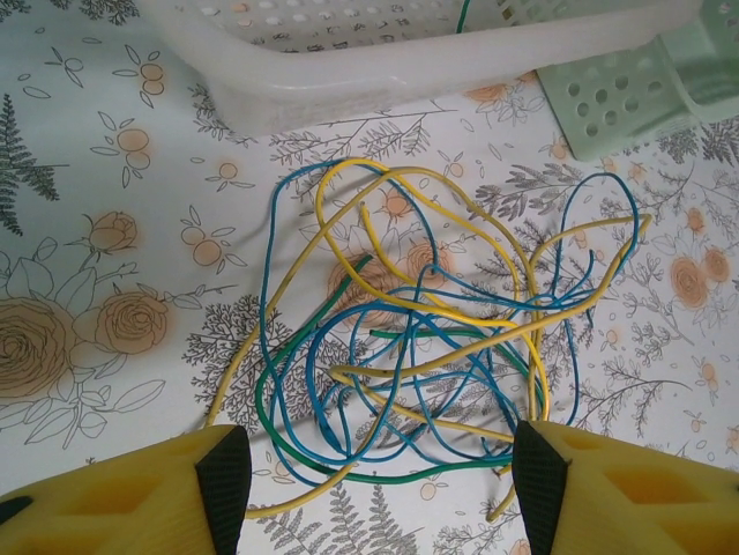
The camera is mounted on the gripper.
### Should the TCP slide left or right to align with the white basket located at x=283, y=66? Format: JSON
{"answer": "left"}

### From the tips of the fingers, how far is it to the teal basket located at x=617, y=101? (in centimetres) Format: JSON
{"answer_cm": 26.8}

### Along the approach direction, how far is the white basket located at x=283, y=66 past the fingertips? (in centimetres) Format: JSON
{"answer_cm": 6.4}

